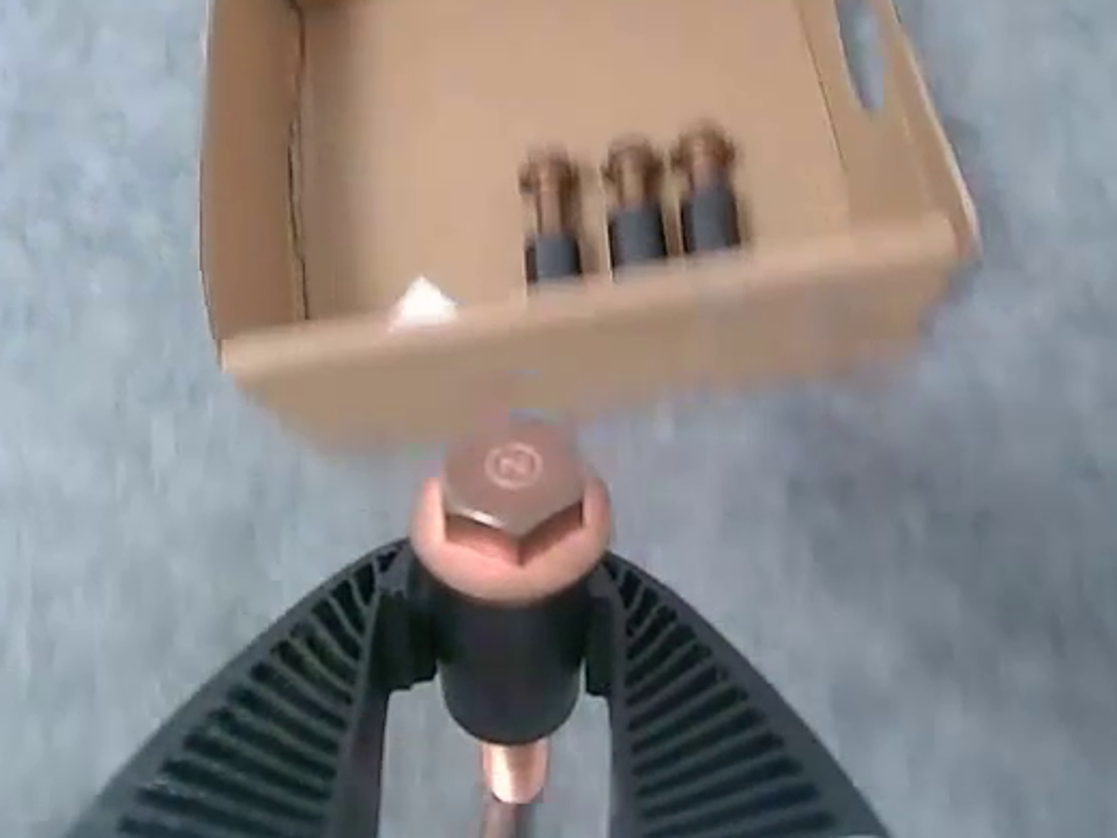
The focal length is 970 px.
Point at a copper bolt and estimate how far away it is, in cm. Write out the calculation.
Pixel: (632, 170)
Edges: (631, 138), (631, 205)
Size in the image = 205 - 138 = 67 px
Real size ≈ 2.2 cm
Depth = focal length * real size / size in the image = 970 * 2.2 / 67 = 31.9 cm
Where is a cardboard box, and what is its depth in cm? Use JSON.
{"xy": [407, 41], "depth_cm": 36.1}
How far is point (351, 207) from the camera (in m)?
0.337
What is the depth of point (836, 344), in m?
0.277
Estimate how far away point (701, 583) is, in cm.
27.7
